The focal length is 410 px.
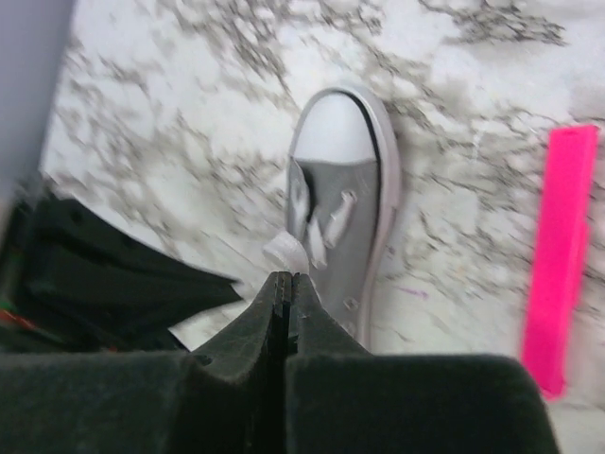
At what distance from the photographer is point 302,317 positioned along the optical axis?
9.8 centimetres

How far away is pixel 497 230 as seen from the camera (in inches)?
10.49

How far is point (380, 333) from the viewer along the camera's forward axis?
1.034 feet

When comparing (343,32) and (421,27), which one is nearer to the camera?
(421,27)

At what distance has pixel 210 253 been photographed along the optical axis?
413 millimetres

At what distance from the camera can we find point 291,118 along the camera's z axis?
0.351 m

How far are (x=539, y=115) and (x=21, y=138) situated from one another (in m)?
0.673

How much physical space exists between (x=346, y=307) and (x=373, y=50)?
0.191 metres

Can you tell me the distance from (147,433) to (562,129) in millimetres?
270

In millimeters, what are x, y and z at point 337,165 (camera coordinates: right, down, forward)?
(24, -42, 277)

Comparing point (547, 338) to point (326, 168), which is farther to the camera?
point (326, 168)

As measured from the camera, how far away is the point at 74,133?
0.543 metres

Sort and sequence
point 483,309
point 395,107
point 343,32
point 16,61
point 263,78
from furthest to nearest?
point 16,61 > point 263,78 > point 343,32 > point 395,107 > point 483,309

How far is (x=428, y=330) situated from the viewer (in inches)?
11.59

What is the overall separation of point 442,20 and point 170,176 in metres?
0.300

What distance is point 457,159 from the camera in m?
0.278

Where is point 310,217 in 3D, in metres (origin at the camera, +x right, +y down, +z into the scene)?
(0.006, -0.007, 0.288)
